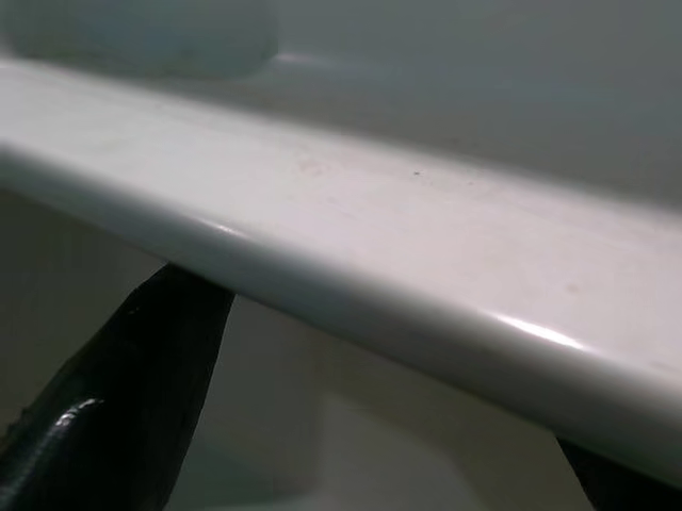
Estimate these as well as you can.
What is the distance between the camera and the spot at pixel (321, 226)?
6.4 cm

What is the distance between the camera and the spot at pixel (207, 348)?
7.9 cm

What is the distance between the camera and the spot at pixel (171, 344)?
7.0 cm

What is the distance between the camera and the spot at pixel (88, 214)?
6.9 cm

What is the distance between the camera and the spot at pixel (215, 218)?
6.2 cm

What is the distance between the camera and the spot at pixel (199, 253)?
6.3 cm

